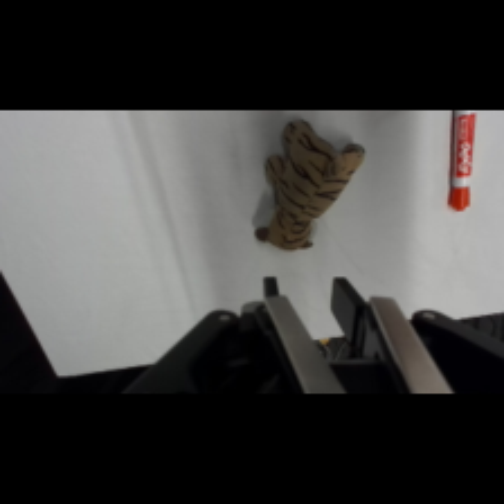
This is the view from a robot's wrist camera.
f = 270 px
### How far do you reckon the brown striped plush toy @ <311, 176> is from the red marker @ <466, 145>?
176 millimeters

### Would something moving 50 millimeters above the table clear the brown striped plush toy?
yep

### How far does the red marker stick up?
16 millimeters

